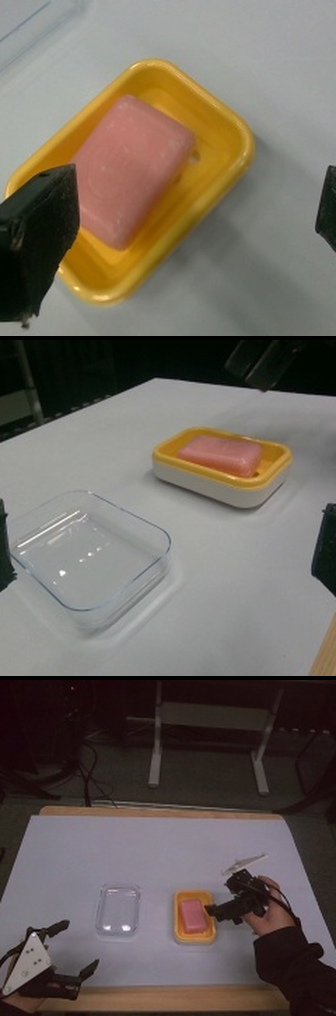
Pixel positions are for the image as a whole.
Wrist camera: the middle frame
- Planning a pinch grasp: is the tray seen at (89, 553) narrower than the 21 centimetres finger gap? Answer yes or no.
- Yes
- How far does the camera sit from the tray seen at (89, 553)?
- 275 millimetres
